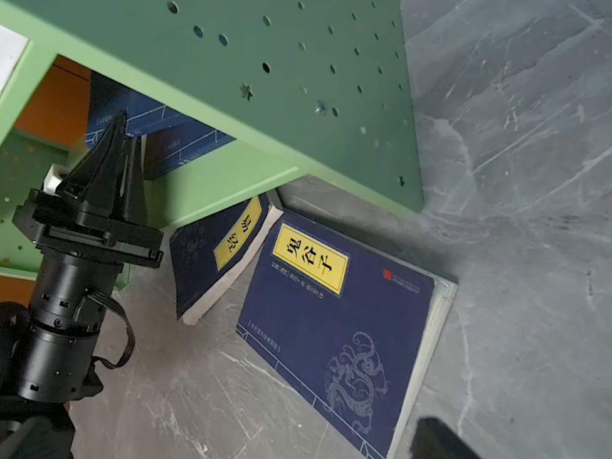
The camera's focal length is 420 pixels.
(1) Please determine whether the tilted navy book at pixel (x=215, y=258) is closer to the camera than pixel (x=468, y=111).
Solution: No
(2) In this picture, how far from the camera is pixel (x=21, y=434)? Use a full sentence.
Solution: Along the camera's viewing axis, pixel (x=21, y=434) is 3.2 in out.
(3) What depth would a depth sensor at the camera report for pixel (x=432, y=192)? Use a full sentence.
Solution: Pixel (x=432, y=192) appears at a camera distance of 13.2 in.
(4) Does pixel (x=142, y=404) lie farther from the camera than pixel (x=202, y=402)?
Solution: Yes
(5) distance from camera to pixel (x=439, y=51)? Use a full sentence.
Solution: The distance from the camera to pixel (x=439, y=51) is 13.9 in.
